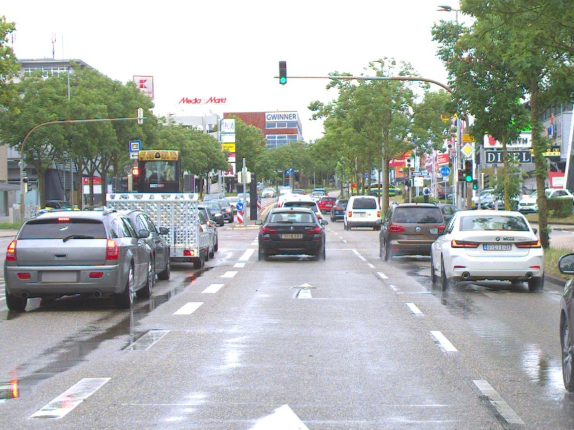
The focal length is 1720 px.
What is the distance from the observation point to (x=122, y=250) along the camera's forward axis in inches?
993

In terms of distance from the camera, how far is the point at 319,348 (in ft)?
60.5

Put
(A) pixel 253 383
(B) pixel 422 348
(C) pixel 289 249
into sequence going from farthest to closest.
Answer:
(C) pixel 289 249 > (B) pixel 422 348 > (A) pixel 253 383

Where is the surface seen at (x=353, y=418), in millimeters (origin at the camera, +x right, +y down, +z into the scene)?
(481, 1471, 12469)

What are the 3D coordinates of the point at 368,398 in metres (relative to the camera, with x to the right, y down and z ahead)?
(0.66, 1.47, 13.80)

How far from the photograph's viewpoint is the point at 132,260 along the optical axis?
25.2 meters

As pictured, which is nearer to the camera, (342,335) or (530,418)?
(530,418)

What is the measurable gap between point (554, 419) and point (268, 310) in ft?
40.8

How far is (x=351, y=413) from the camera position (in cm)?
1291

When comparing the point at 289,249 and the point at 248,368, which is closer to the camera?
the point at 248,368

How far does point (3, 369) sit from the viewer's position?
53.6 feet

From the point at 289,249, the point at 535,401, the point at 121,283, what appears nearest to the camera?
the point at 535,401

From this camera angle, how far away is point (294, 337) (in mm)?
19968

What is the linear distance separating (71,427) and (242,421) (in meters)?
1.24

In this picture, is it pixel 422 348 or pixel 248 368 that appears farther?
pixel 422 348

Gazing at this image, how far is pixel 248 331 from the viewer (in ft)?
67.9

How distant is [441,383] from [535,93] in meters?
35.1

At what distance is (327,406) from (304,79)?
159 ft

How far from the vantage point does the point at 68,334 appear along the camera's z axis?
2081 cm

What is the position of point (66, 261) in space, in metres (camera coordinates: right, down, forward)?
(-3.19, 0.67, 25.01)

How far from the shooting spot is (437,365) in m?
16.6

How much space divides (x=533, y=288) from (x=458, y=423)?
1857cm

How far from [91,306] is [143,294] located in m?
0.82
